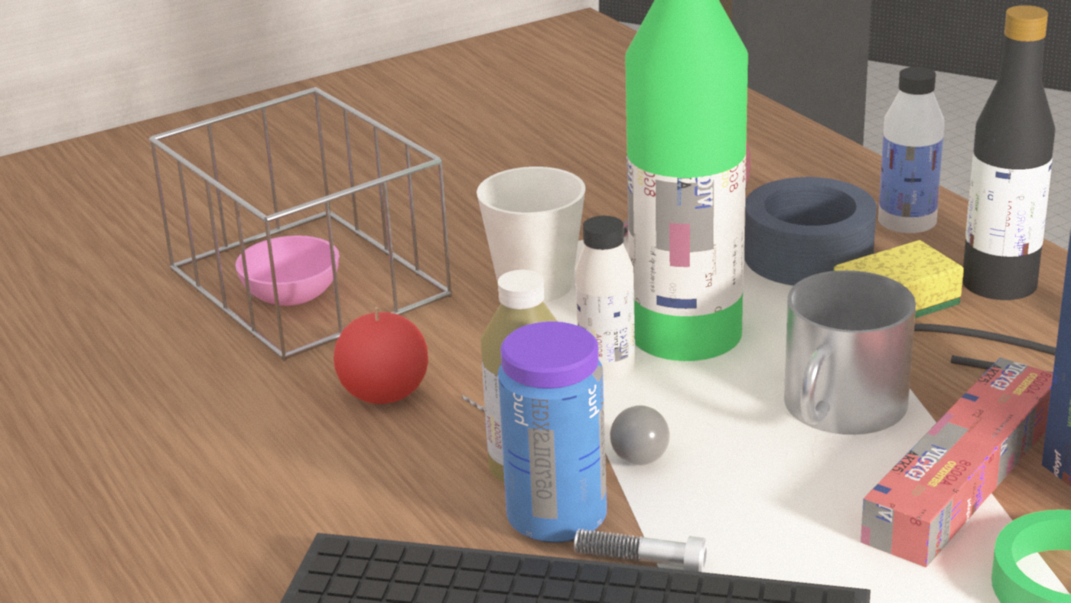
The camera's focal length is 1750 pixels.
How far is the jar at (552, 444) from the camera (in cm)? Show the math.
Physical size ~ 14.5 cm
Endpoints: (549, 321), (555, 542)
Size in pixels = sqrt((555 - 549)**2 + (542 - 321)**2) = 221 px
Distance = focal length * physical size / size in pixels = 1750 * 14.5 / 221 = 114.8 cm
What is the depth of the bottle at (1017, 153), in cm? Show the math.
Physical size ~ 5.9 cm
Endpoints: (973, 148), (1052, 157)
Size in pixels = sqrt((1052 - 973)**2 + (157 - 148)**2) = 80 px
Distance = focal length * physical size / size in pixels = 1750 * 5.9 / 80 = 129.1 cm
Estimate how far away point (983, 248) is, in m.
1.39
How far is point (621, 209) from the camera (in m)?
1.57
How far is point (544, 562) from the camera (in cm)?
110.5
